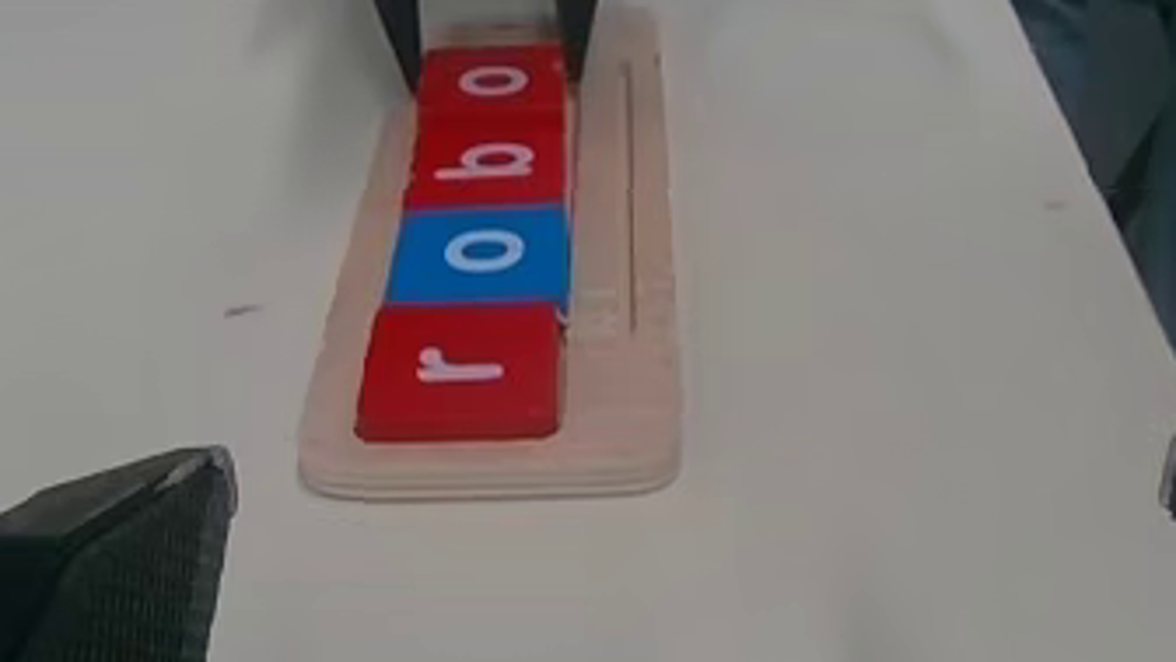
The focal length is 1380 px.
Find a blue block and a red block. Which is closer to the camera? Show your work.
Blue block: at (505, 253), depth ≈ 25.8 cm
Red block: at (460, 373), depth ≈ 23.1 cm
Comparison: 23.1 < 25.8
Answer: red block
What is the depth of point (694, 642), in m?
0.19
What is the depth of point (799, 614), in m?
0.20
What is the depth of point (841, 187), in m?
0.29
